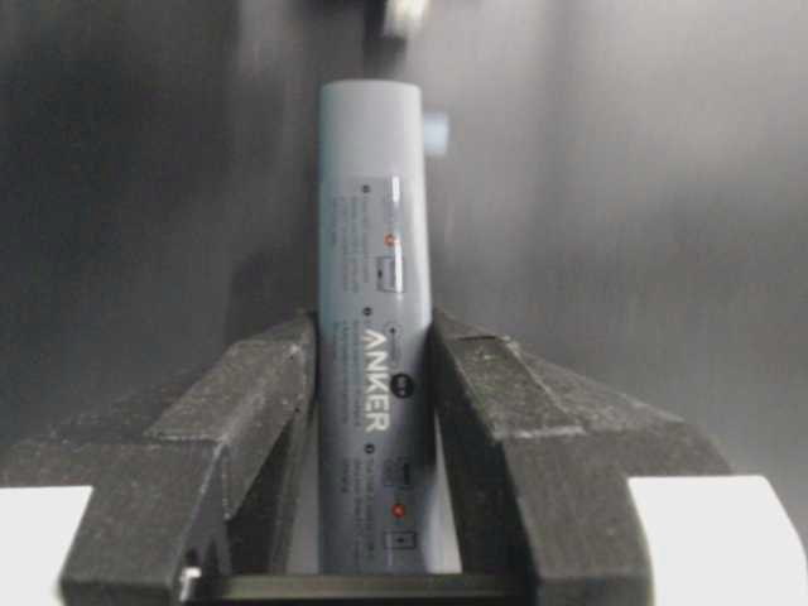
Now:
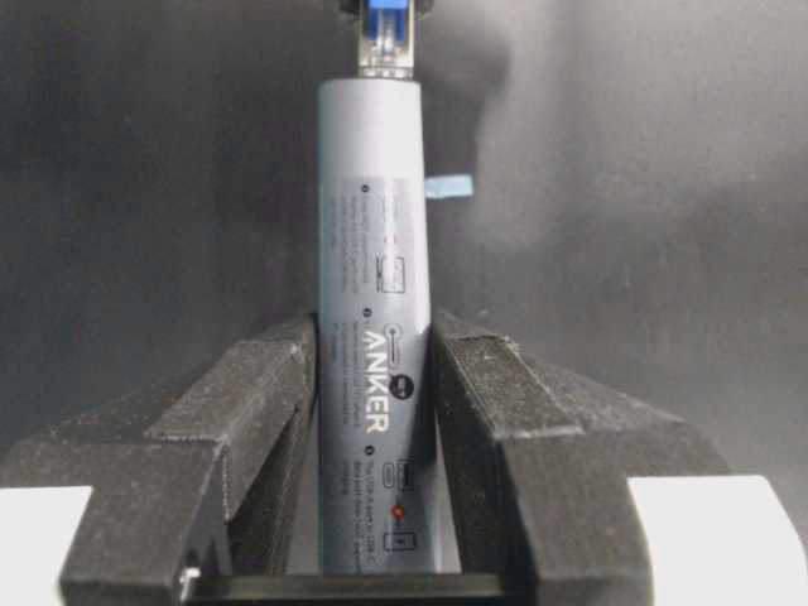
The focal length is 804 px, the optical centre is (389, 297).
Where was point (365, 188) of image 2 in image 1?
moved
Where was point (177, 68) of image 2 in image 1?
out of view
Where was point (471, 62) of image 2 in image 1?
out of view
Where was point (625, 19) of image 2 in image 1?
out of view
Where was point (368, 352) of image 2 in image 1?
moved
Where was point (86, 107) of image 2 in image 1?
out of view
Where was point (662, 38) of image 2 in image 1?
out of view
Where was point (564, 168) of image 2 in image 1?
[553, 66]
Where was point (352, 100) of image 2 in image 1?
moved
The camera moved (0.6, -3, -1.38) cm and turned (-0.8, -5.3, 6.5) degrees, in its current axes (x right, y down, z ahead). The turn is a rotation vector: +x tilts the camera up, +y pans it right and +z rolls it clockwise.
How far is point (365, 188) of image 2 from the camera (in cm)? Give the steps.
Match in image 1: it moved, so can't triangulate
Estimated depth ≈ 14.5 cm
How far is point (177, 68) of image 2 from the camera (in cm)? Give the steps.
Match in image 1: out of view, so can't triangulate
Estimated depth ≈ 19.8 cm
